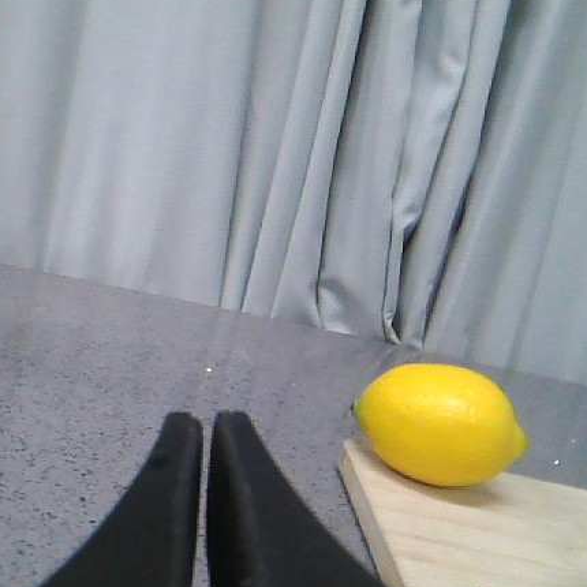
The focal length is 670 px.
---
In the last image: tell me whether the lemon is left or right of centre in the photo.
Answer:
right
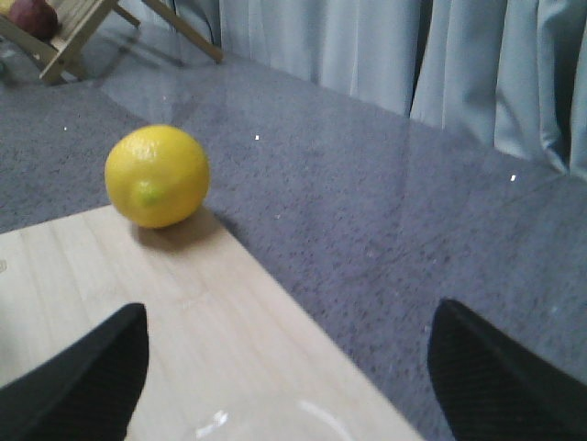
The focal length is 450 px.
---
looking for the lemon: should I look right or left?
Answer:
left
